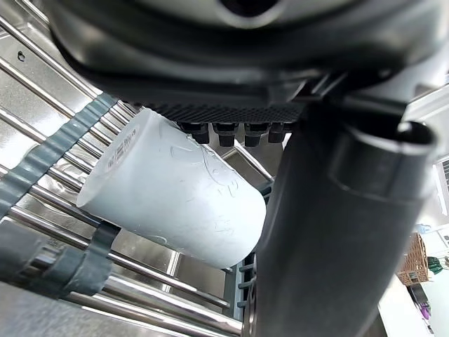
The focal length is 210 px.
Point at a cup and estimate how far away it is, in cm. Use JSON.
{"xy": [176, 196], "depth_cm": 11.6}
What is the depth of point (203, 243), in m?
0.135
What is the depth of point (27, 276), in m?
0.068
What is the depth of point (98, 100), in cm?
17.3
